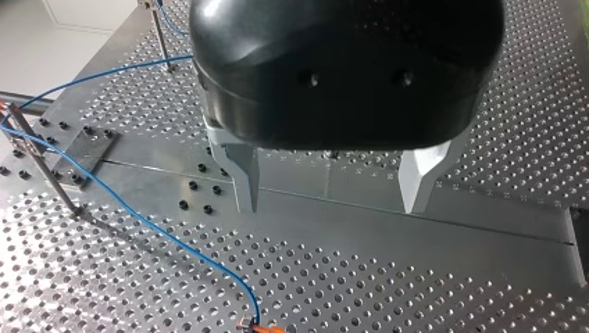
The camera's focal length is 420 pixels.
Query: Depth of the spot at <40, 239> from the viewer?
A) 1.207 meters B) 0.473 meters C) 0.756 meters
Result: B) 0.473 meters
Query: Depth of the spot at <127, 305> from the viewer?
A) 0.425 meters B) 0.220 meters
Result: A) 0.425 meters
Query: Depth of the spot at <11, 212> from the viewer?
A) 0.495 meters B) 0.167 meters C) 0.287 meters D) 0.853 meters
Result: A) 0.495 meters
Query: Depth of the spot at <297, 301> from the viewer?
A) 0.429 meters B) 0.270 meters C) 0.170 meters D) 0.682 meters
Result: A) 0.429 meters
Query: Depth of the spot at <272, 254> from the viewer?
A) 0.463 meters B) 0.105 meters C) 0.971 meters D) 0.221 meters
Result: A) 0.463 meters
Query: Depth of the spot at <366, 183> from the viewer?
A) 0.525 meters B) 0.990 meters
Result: A) 0.525 meters
